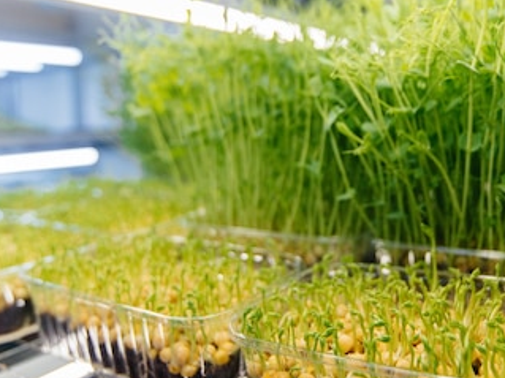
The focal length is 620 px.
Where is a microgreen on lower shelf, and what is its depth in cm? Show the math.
Location: (152, 307)
Opposite edges: (35, 307), (285, 275)
Size in pixels = √((285 - 35)² + (307 - 275)²) = 252 px
Physical size ≈ 14.7 cm
Depth = focal length × physical size / size in pixels = 620 × 14.7 / 252 = 36.2 cm
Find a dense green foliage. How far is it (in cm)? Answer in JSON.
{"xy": [467, 87], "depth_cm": 36.9}
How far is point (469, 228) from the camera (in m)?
0.413
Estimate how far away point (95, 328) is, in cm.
36.0
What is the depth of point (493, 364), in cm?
26.2
